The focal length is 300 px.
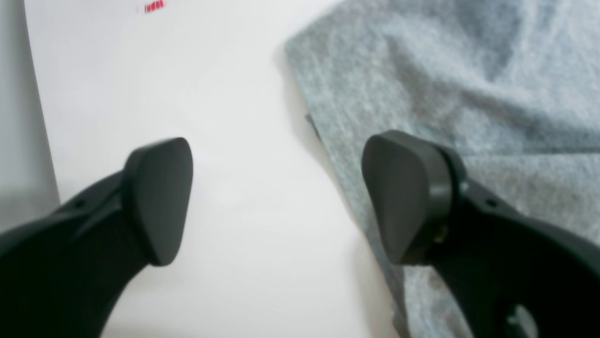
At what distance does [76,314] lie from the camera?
6.1 centimetres

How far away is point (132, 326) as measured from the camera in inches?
10.80

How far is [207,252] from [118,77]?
0.189m

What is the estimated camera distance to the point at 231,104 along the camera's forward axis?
0.246 m

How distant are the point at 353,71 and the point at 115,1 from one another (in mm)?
250

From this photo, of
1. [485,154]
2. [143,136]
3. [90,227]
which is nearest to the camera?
[90,227]

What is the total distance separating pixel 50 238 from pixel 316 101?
0.183 metres

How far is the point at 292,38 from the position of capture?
22.4 cm

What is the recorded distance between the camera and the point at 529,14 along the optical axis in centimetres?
17.8

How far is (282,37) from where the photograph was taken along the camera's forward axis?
0.234 metres

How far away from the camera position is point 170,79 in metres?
0.265

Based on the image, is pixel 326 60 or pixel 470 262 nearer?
pixel 470 262

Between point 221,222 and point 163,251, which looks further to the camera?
point 221,222

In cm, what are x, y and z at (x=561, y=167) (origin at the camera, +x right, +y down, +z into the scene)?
(14.6, -0.1, 17.0)

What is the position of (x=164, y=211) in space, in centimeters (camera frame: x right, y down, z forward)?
(-4.0, 1.3, 8.6)

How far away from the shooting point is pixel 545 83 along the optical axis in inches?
7.05

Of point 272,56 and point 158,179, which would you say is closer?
point 158,179

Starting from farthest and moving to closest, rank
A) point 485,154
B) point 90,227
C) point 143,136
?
1. point 143,136
2. point 485,154
3. point 90,227

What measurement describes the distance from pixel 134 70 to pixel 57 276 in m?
0.271

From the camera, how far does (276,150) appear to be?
233mm

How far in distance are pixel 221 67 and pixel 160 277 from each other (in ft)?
0.635

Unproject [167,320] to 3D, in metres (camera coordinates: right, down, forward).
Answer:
(-0.121, 0.137, 0.263)

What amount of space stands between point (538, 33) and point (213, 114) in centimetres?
22.8
